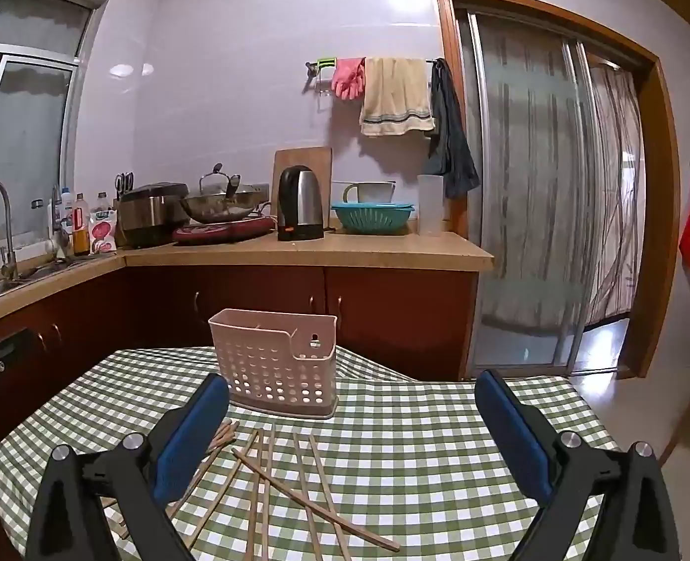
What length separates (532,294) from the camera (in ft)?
4.757

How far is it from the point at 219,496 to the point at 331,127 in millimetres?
1296

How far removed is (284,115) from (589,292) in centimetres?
177.2

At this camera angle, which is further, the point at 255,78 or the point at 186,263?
the point at 255,78

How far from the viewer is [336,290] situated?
2.509 ft

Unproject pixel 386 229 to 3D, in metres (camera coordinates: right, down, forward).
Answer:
(0.142, -0.174, 1.030)

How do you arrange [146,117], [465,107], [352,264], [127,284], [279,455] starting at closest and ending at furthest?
[279,455]
[352,264]
[127,284]
[465,107]
[146,117]

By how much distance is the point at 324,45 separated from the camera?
108.8 centimetres

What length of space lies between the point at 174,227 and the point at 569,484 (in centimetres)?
126.3

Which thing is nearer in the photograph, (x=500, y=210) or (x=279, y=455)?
(x=279, y=455)

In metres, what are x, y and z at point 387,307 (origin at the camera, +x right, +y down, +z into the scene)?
(0.107, 0.068, 0.757)

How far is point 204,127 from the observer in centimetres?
126.4

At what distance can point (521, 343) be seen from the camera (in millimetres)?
1521

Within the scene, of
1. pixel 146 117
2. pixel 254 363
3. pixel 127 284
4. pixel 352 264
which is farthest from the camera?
pixel 146 117

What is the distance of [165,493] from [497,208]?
5.333 ft

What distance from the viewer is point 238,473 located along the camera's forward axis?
30.7cm

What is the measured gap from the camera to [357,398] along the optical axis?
18.51 inches

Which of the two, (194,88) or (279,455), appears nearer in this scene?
(279,455)

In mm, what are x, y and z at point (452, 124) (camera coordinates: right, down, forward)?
(410, -604, 1015)

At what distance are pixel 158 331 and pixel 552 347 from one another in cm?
197.1

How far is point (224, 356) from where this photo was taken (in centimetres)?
42.5

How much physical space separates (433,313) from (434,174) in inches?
23.99

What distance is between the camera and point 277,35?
43.17 inches
